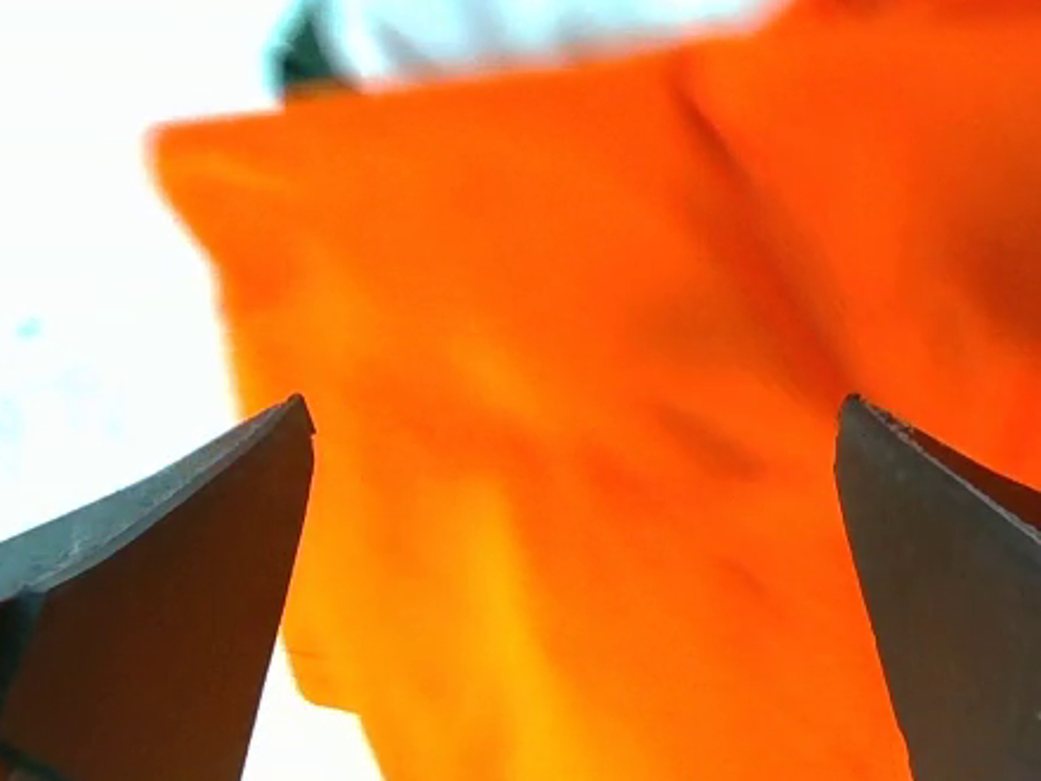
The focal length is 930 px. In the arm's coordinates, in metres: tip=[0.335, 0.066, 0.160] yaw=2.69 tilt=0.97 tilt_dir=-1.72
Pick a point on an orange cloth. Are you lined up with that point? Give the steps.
Orange cloth: at (544, 300)
Going straight down, the gripper lands at: (653, 407)
Gap right in the picture ≈ -0.020 m
Gap up in the picture ≈ 0.021 m
Picture right, in the arm's axes = (cos(yaw), sin(yaw)) = (cos(2.69), sin(2.69)) = (-0.900, 0.436)
Picture up, in the arm's axes = (-sin(yaw), cos(yaw)) = (-0.436, -0.900)
Move = gap right × picture right + gap up × picture up = -0.020 × (-0.900, 0.436) + 0.021 × (-0.436, -0.900) = (0.009, -0.028) m
Target = tip + move = (0.335, 0.066) + (0.009, -0.028) = (0.344, 0.038) m
Distance to move = √(0.009² + (-0.028)²) = 0.029 m
Lined up (within 0.02 m)? 0.029 ≥ 0.02, so no
